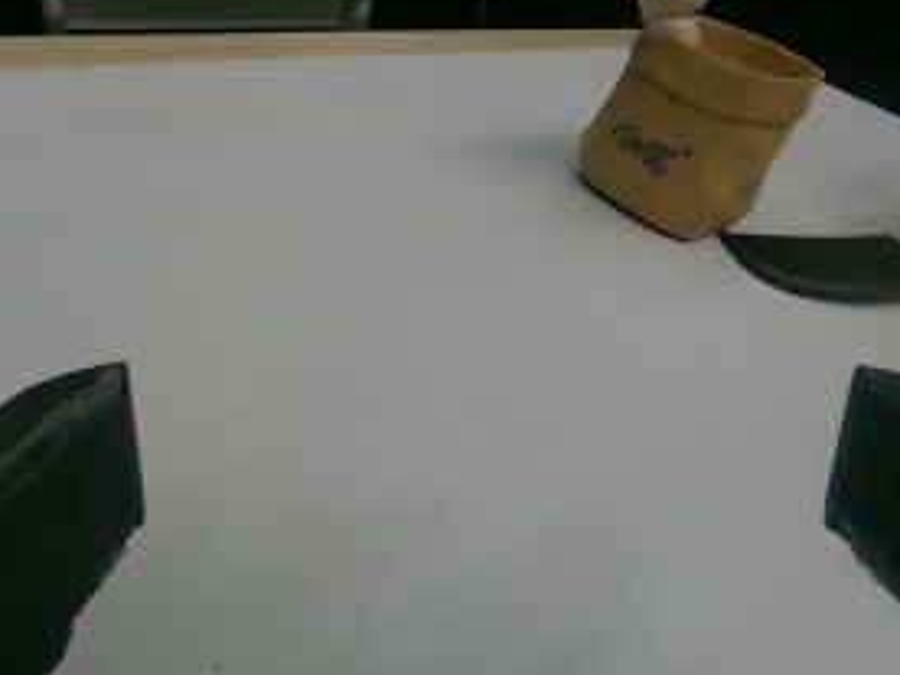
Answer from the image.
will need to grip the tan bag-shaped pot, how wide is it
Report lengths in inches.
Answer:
2.9 inches wide.
